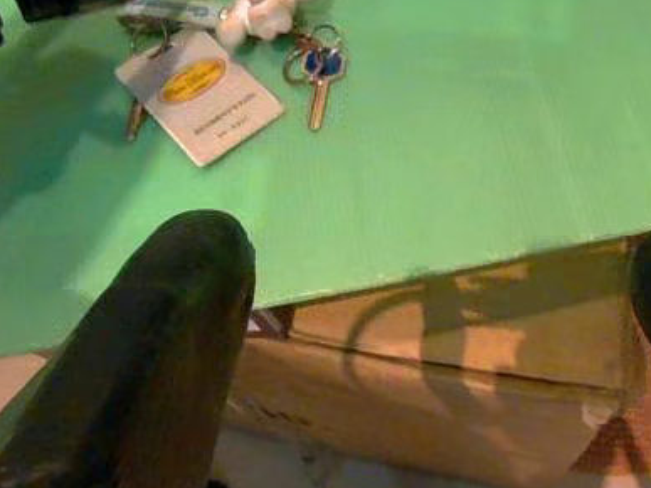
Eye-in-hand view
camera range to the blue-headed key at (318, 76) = 33 cm
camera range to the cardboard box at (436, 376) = 31 cm
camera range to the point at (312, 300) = 29 cm
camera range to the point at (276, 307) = 30 cm
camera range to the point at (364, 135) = 31 cm
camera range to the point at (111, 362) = 7 cm
